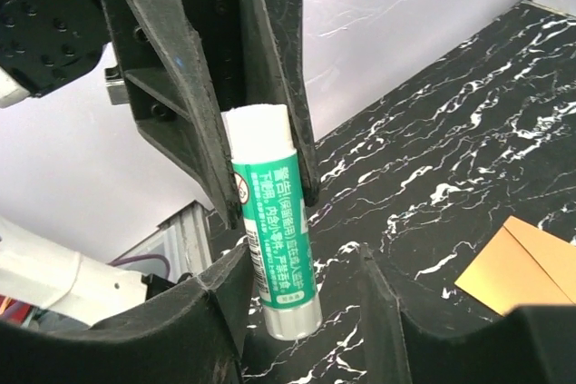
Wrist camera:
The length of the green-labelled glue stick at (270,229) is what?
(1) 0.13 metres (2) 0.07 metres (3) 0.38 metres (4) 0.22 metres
2
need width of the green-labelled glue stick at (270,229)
0.02 metres
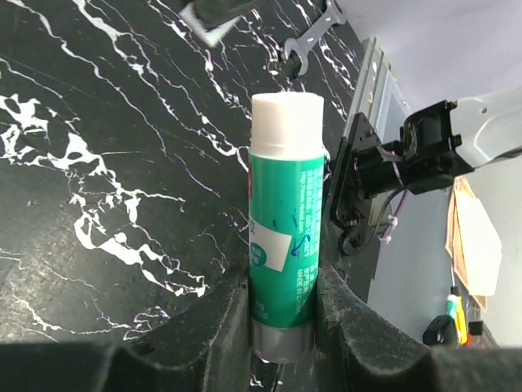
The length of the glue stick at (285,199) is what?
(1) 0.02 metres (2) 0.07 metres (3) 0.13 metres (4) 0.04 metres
2
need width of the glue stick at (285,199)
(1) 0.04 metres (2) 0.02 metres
2
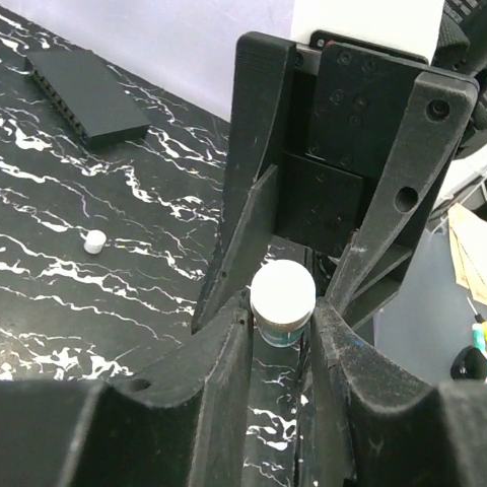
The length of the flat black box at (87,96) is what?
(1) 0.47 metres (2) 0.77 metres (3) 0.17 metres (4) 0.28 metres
3
